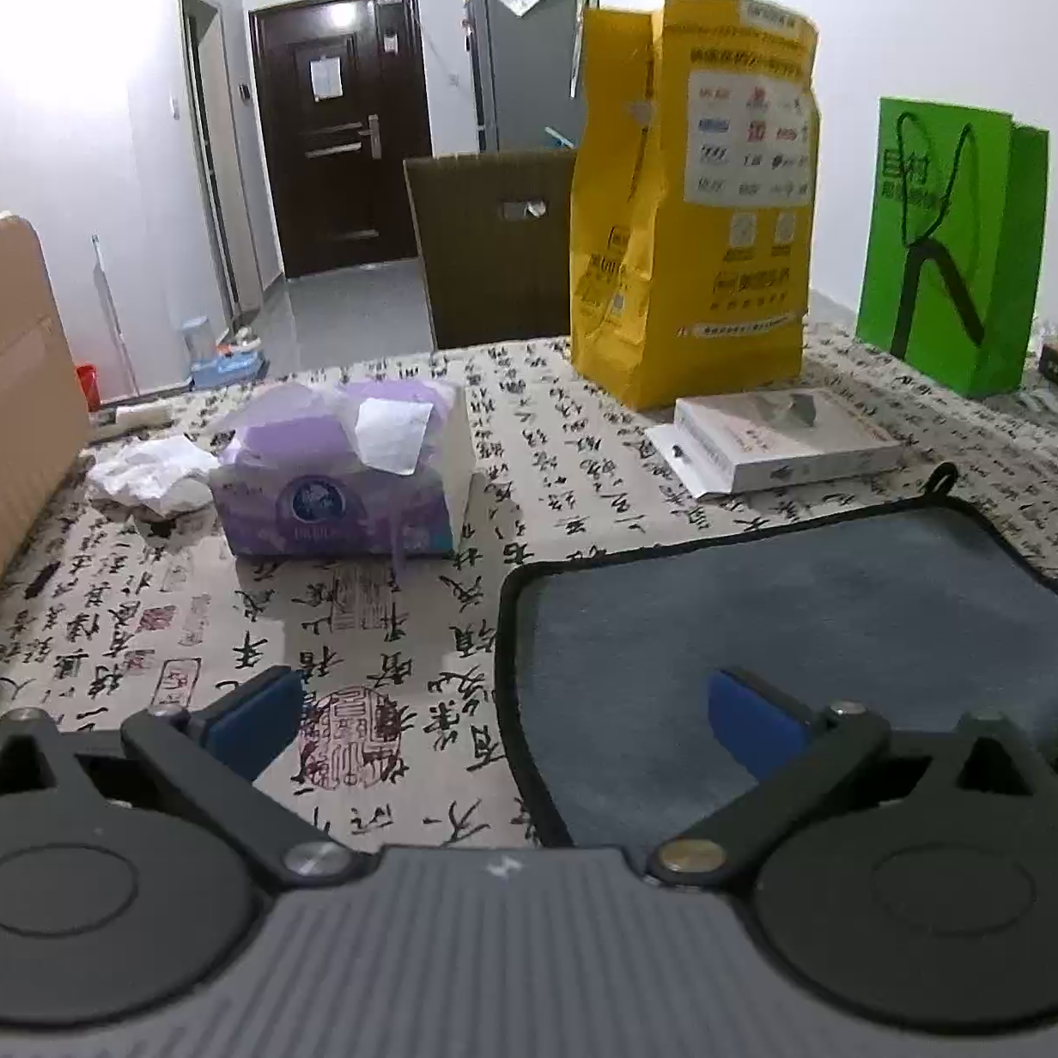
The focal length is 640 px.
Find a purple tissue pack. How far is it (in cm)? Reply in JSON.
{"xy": [346, 471], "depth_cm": 30.9}
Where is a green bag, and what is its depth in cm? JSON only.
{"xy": [951, 276], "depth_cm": 45.3}
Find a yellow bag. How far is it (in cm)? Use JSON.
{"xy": [694, 179], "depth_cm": 36.4}
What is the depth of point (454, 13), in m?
3.336
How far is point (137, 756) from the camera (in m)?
0.076
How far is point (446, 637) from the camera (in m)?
0.292
